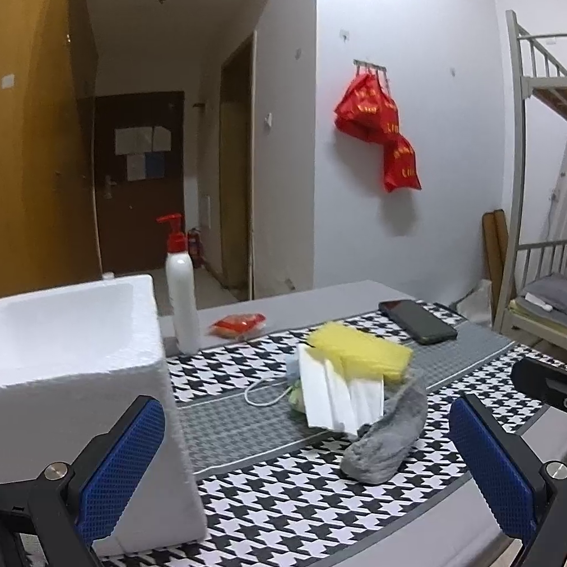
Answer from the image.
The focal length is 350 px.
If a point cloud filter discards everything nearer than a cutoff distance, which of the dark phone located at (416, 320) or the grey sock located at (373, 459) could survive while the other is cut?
The dark phone
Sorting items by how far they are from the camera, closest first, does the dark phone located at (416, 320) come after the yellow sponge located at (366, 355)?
Yes
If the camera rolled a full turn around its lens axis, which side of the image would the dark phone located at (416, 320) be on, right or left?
Right
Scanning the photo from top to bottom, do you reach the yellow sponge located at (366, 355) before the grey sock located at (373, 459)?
Yes
